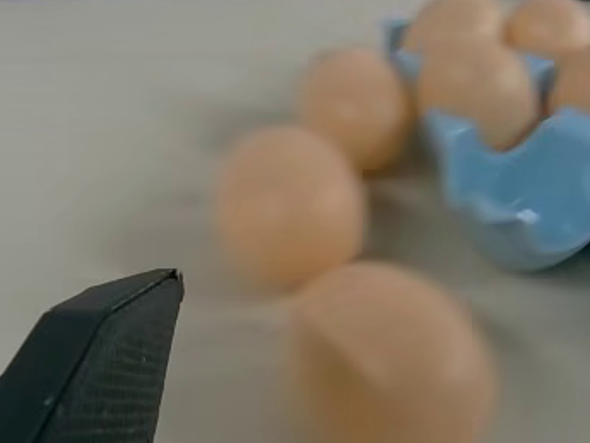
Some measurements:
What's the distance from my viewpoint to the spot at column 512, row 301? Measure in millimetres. Depth: 192 mm.
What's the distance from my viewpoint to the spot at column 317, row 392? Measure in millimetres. Depth: 127 mm.
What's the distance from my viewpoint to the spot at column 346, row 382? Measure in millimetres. Depth: 122 mm.
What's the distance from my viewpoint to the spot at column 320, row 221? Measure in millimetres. Depth: 166 mm.
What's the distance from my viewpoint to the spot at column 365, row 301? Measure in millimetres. Depth: 130 mm.
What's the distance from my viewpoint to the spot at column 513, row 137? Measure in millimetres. Depth: 214 mm.
